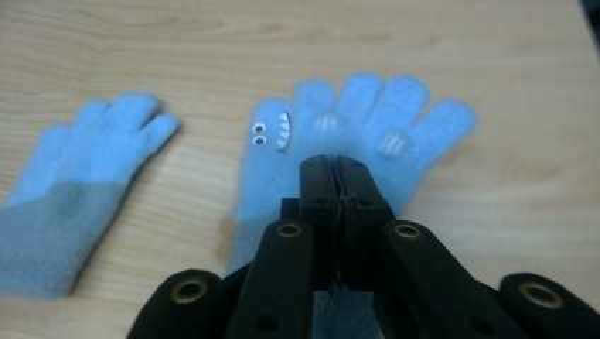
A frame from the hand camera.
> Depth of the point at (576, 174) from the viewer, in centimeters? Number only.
16.8
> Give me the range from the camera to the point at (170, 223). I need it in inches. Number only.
6.6
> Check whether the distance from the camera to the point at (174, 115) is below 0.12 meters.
no
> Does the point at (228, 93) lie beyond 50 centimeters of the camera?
no
